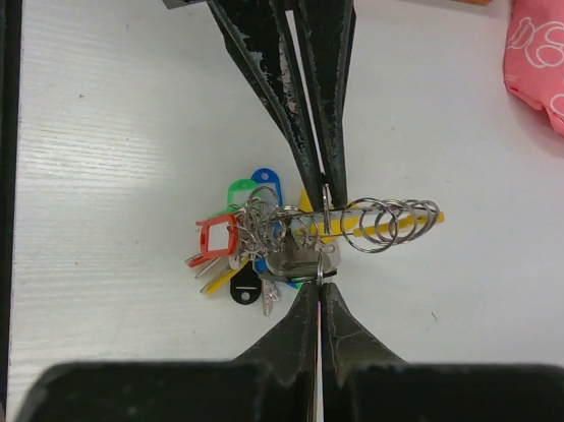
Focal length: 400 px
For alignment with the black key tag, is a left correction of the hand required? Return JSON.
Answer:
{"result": true}
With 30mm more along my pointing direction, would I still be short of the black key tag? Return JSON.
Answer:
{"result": true}
